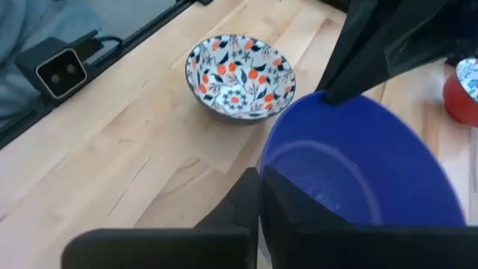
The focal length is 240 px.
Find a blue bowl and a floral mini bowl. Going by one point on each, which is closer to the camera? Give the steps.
Blue bowl: pixel (344, 149), depth ≈ 15.8 cm
Floral mini bowl: pixel (240, 73), depth ≈ 31.0 cm
Compare the depths: 15.8 < 31.0
Answer: blue bowl
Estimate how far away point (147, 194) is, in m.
0.234
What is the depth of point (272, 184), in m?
0.085
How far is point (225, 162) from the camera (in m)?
0.266
